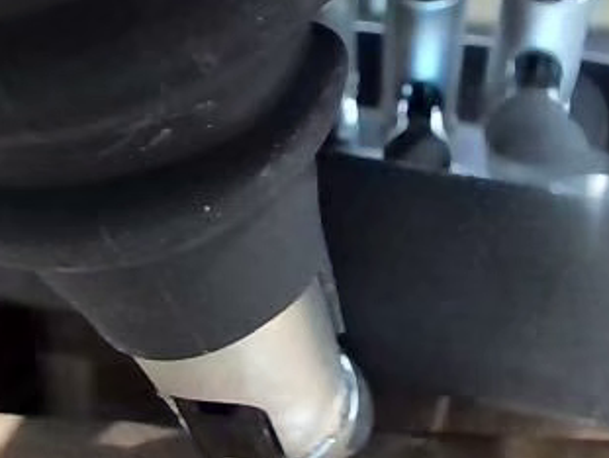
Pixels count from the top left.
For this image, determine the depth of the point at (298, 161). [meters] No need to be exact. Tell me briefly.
Looking through the camera, the point at (298, 161) is about 0.07 meters away.
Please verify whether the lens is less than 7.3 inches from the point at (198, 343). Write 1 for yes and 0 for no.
1
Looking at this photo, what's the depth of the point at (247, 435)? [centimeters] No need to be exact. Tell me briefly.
The estimated depth of the point at (247, 435) from the camera is 11 centimeters.
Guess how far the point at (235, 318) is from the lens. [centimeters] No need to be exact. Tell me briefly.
The estimated depth of the point at (235, 318) from the camera is 8 centimeters.
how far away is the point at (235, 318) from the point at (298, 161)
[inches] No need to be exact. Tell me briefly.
The point at (298, 161) and the point at (235, 318) sit about 1 inch from each other.
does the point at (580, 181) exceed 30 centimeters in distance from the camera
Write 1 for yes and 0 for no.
0
